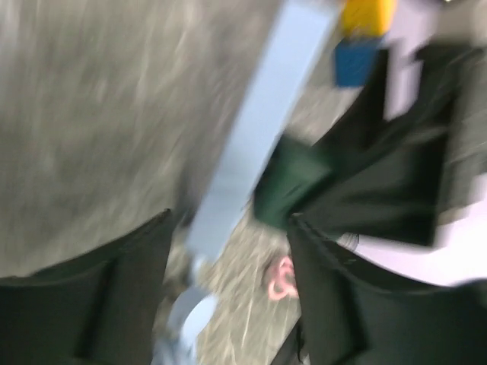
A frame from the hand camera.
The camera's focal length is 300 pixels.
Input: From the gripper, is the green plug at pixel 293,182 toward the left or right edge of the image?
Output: Right.
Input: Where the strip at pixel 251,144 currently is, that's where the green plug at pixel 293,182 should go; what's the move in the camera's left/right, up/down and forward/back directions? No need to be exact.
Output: Left: 24mm, up: 22mm, back: 3mm.
